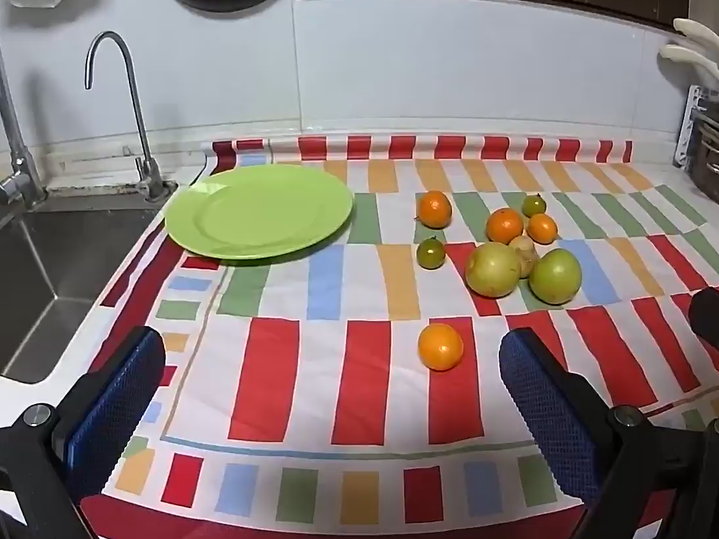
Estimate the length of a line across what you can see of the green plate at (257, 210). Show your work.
True size ≈ 21.8 cm
Edge pixels: (166, 221), (352, 201)
Size in pixels = √((352 − 166)² + (221 − 201)²) = 187 px
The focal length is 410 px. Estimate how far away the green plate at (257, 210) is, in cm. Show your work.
Distance = focal length × true size / size in pixels = 410 × 21.8 / 187 = 47.8 cm
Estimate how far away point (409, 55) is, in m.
0.556
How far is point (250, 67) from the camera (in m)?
0.575
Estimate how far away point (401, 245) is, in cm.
42.0
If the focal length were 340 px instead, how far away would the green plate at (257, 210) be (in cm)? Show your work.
Distance = focal length × true size / size in pixels = 340 × 21.8 / 187 = 39.6 cm
